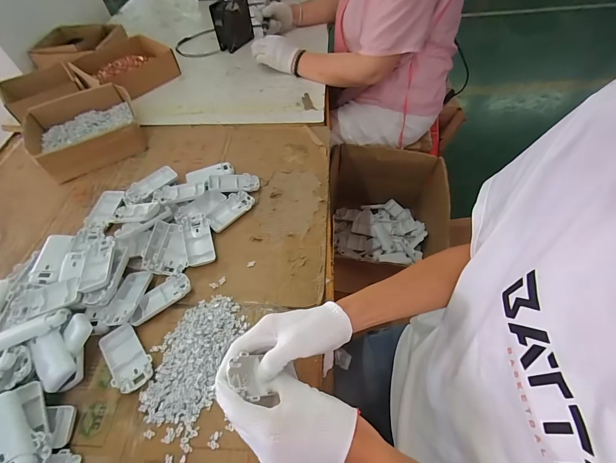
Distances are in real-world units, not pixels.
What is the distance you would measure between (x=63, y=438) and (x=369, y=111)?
0.875 m

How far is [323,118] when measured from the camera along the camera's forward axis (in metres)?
0.732

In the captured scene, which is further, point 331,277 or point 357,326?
point 331,277

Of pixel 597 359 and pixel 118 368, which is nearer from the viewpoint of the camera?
pixel 597 359

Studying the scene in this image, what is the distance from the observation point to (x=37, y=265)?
50.5 cm

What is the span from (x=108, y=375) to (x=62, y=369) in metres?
0.054

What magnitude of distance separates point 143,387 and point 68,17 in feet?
4.949

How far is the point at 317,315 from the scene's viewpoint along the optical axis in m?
0.357

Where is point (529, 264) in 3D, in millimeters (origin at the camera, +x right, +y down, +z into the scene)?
(190, 29, 266)

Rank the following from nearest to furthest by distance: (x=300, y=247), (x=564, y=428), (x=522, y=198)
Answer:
(x=564, y=428) → (x=522, y=198) → (x=300, y=247)

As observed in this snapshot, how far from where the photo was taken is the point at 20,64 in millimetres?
850

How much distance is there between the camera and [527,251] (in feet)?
0.889

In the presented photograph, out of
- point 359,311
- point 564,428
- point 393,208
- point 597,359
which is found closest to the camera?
point 597,359

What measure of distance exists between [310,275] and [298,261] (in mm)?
34

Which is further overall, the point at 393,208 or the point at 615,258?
the point at 393,208

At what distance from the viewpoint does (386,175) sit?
941mm

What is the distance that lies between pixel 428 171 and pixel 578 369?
732 mm

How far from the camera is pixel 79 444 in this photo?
390 millimetres

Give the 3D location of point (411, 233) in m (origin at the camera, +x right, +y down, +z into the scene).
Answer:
(0.307, 0.006, 0.927)

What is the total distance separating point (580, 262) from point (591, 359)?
6.6 cm

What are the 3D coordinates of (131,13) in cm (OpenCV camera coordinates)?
(-61.1, -75.6, 114.0)

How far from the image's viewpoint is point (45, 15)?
49.12 inches

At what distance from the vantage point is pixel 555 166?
0.846ft
